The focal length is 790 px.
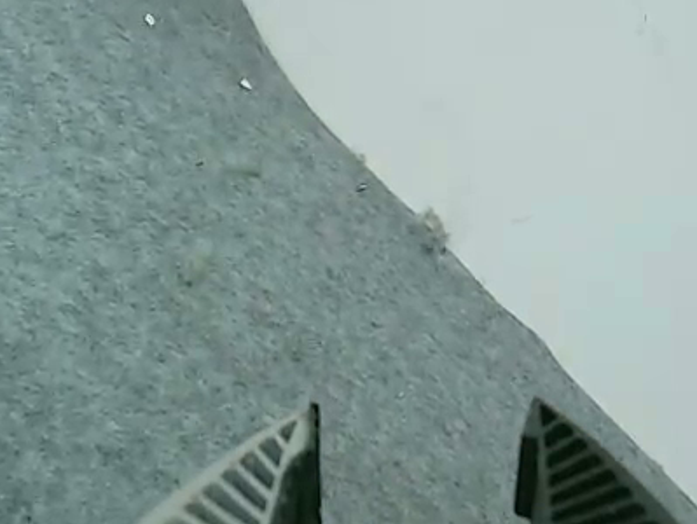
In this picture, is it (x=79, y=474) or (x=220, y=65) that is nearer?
(x=79, y=474)

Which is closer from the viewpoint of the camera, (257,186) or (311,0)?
(257,186)

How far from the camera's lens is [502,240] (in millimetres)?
516

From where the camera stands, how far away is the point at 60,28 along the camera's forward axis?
0.41 m

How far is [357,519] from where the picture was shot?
0.911 feet

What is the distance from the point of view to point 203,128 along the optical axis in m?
0.42

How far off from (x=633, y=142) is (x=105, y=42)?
29.5cm

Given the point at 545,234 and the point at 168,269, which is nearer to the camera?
the point at 168,269

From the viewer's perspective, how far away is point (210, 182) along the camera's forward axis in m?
0.39

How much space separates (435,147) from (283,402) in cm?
27.9

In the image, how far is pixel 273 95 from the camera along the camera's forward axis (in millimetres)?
483

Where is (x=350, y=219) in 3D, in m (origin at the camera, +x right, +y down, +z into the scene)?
(0.001, -0.023, 0.430)

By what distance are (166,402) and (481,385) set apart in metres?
0.17

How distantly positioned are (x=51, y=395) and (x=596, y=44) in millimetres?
359

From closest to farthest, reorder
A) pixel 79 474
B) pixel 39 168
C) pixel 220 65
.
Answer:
1. pixel 79 474
2. pixel 39 168
3. pixel 220 65

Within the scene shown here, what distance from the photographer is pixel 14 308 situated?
27.2 centimetres

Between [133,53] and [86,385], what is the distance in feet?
0.74

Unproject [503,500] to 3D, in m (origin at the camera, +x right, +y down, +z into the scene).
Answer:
(0.066, 0.102, 0.328)

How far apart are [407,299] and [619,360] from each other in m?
0.17

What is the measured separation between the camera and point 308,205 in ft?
1.37

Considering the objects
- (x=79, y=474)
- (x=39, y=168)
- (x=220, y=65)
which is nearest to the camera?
(x=79, y=474)

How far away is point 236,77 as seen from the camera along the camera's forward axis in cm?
47.4

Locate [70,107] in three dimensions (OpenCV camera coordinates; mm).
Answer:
(-122, -67, 368)
